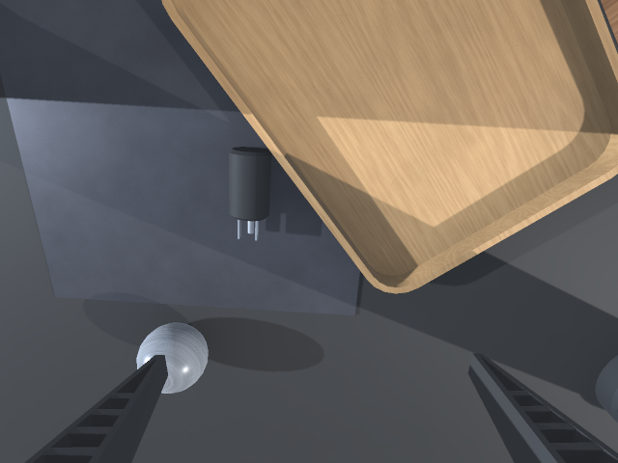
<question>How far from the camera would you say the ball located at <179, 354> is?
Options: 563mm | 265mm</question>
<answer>265mm</answer>
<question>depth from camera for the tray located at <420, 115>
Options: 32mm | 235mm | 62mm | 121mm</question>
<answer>235mm</answer>
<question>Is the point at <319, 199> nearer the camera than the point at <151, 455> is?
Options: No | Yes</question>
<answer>Yes</answer>
